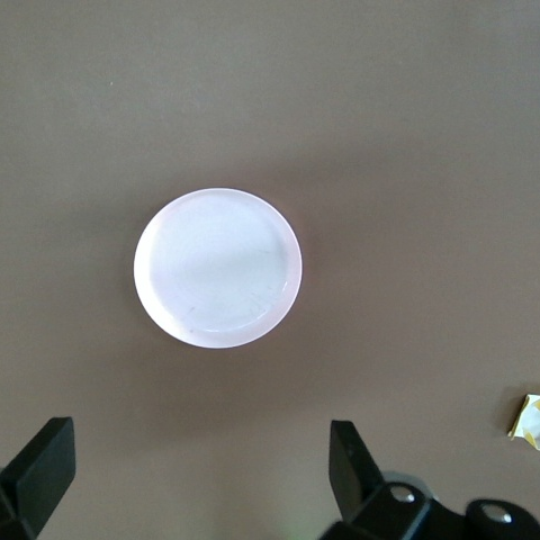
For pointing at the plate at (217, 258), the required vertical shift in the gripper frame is up.
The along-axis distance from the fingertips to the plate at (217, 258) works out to 33.2 cm.
